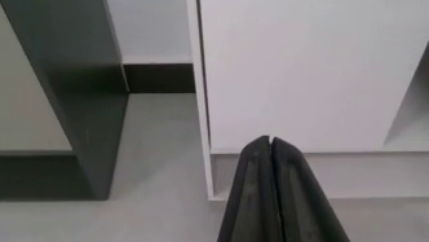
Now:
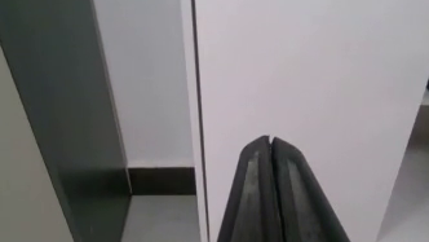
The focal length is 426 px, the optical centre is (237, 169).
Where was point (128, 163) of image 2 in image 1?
[123, 59]
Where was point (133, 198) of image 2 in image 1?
[131, 96]
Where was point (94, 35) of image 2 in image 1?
out of view
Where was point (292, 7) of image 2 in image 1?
out of view
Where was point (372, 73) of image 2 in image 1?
out of view
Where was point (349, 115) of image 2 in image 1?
[367, 5]
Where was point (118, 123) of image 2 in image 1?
[109, 14]
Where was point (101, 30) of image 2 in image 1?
out of view
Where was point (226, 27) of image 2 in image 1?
out of view
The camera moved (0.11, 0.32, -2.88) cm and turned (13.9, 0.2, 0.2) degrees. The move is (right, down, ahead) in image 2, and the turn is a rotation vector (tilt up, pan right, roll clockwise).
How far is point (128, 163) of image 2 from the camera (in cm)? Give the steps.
Same point in image 1: (123, 59)
Lens distortion: small
With the camera's turn undone = (123, 59) rotated by (-13.9, -0.2, -0.2) degrees = (125, 165)
Shift in x = 125 − 128 = -3 px, too small to triangulate
Depth by eye ≈ 79.9 cm
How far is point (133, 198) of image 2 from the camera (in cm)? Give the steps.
Same point in image 1: (131, 96)
Lens distortion: small
With the camera's turn undone = (131, 96) rotated by (-13.9, -0.2, -0.2) degrees = (131, 200)
Shift in x = 131 − 133 = -2 px, too small to triangulate
Depth by eye ≈ 83.8 cm
